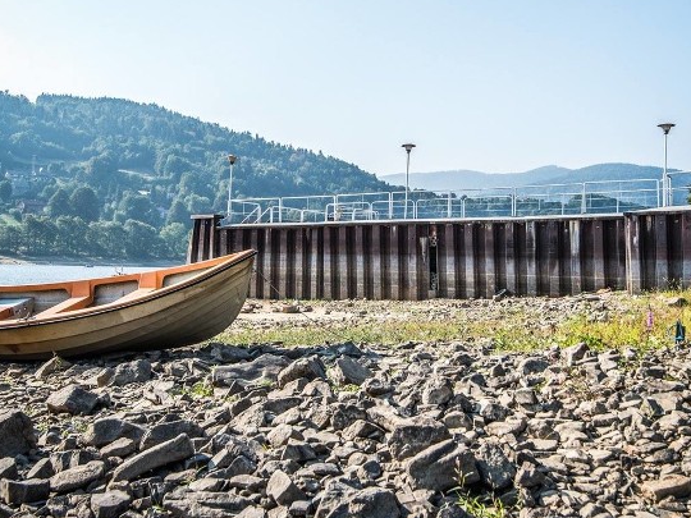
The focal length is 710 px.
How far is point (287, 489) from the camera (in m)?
5.734
